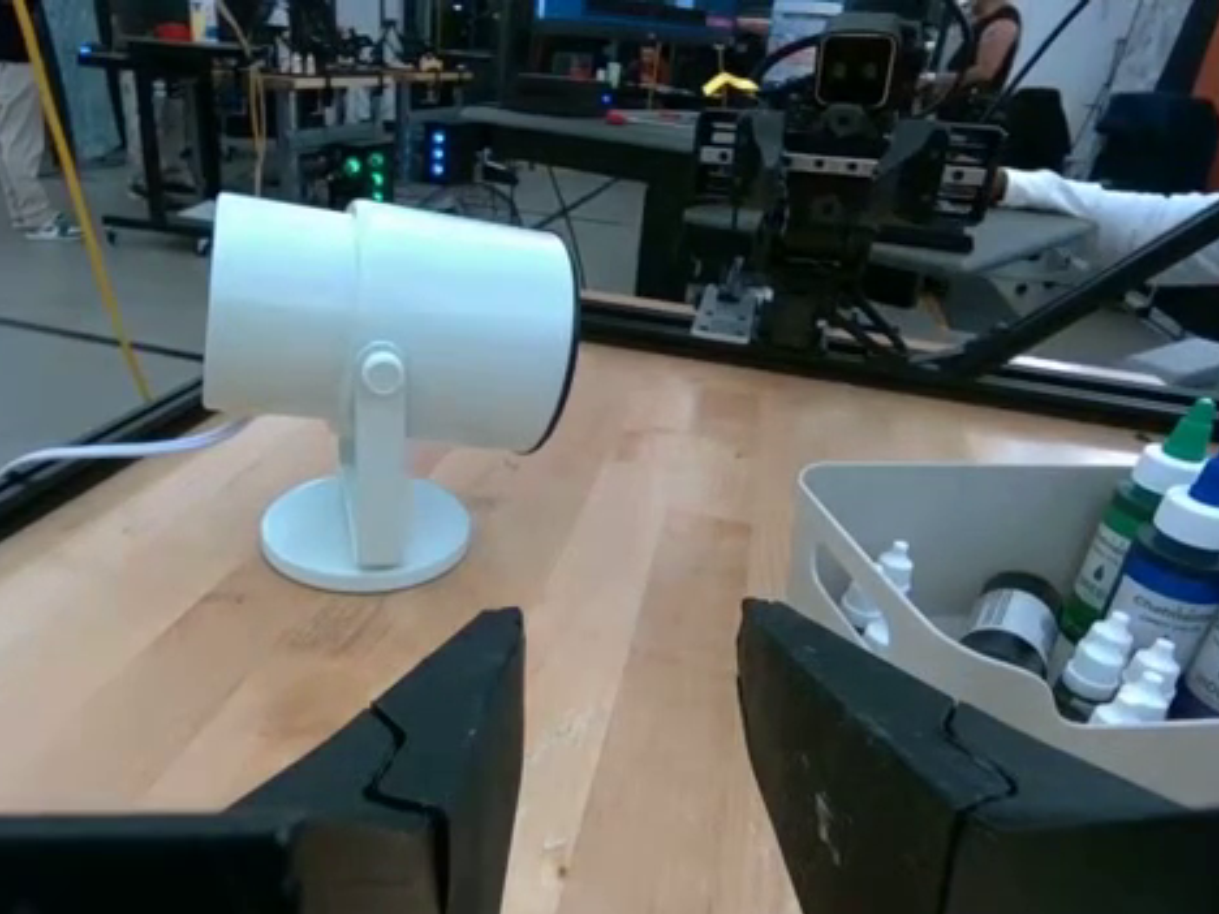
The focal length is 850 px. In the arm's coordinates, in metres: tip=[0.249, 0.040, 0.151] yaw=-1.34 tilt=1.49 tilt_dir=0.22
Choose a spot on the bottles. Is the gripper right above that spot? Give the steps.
Bottles: at (1178, 587)
Going straight down, the gripper lands: below the image
Error right in the image ≈ 0.232 m
Error up in the image ≈ 0.174 m
Image right, in the arm's axes = (cos(yaw), sin(yaw)) = (cos(-1.34), sin(-1.34)) = (0.229, -0.973)
Image up, in the arm's axes = (-sin(yaw), cos(yaw)) = (0.973, 0.229)
Move = error right × image right + error up × image up = 0.232 × (0.229, -0.973) + 0.174 × (0.973, 0.229) = (0.222, -0.186) m
New position = tip + move = (0.249, 0.040) + (0.222, -0.186) = (0.471, -0.146) m
Distance to move = √(0.222² + (-0.186)²) = 0.290 m
Lined up (within 0.02 m)? 0.290 ≥ 0.02, so no
